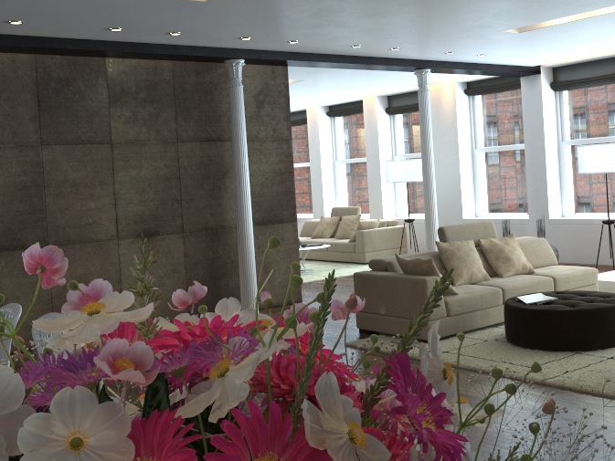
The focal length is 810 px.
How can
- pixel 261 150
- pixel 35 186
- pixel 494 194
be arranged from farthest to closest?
1. pixel 494 194
2. pixel 261 150
3. pixel 35 186

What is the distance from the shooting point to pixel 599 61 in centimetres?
1152

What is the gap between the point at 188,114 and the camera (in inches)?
357

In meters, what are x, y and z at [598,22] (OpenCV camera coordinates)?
(3.10, -2.22, 8.38)

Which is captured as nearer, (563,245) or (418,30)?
(418,30)

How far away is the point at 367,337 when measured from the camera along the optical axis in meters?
7.61

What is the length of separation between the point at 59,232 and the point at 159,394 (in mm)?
8071

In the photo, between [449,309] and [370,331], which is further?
[370,331]

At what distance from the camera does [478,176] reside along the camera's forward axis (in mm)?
13684

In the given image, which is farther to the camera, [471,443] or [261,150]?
[261,150]

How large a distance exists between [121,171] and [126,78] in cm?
99

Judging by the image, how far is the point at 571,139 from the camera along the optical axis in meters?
12.1

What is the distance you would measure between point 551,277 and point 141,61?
4.86 m

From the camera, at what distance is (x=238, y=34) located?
8048 millimetres

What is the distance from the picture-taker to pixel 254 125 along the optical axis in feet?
31.4

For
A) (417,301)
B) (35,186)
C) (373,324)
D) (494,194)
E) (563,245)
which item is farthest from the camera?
(494,194)

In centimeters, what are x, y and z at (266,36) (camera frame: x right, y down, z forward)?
(-42, -199, 828)

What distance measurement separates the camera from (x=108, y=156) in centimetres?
853

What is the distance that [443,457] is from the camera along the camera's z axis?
17.5 inches

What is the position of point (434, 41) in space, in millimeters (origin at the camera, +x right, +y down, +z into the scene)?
(1452, -2164, 9112)

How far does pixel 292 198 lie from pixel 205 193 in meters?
1.20

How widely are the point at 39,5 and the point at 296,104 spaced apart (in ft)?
32.2

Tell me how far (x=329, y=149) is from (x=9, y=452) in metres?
16.5
